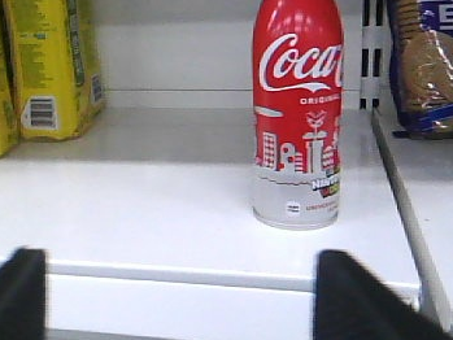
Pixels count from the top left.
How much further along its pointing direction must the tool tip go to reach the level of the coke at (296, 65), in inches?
9.4 inches along the approach axis.
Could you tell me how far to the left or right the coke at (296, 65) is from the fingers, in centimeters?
6.4 centimeters to the right or so.
